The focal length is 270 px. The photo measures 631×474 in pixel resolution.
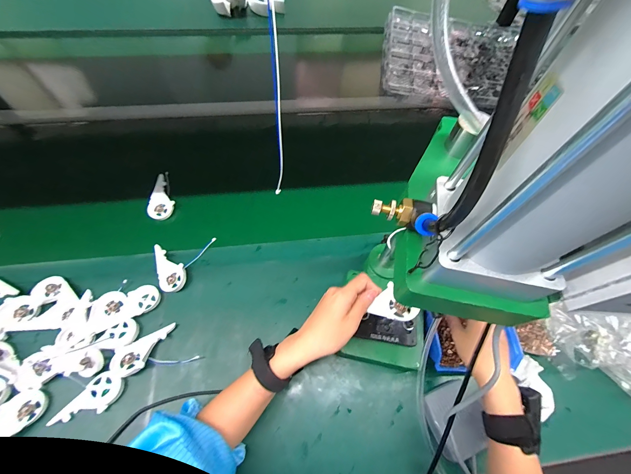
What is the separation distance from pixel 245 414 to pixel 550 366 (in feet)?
1.58

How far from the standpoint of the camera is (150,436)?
28.3 cm

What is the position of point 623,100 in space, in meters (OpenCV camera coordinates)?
(0.087, -0.038, 0.076)

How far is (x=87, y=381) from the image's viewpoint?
0.40 m

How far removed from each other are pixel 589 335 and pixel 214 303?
2.130ft

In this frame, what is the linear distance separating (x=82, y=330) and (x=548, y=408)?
711 millimetres

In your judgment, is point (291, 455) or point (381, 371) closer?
point (291, 455)

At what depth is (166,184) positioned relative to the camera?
0.58 m

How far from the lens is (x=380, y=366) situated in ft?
1.40

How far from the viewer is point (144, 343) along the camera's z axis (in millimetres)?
426

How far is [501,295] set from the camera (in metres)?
0.18

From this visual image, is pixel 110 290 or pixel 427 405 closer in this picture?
pixel 427 405

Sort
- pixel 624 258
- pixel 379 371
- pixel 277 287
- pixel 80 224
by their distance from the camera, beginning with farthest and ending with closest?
pixel 80 224, pixel 277 287, pixel 379 371, pixel 624 258

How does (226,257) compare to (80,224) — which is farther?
(80,224)

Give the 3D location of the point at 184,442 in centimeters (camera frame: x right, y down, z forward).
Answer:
(-13.0, 20.3, 26.6)

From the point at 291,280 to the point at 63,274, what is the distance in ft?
1.33

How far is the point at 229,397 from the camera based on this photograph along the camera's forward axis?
0.33m

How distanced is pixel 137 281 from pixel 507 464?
1.897 feet

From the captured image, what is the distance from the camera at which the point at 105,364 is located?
407mm

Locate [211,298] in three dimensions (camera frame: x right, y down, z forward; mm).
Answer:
(-183, 108, 472)

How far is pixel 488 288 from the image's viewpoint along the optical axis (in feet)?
0.59

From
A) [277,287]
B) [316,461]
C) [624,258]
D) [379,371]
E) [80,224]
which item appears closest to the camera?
[624,258]

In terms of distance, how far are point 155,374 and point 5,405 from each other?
198mm
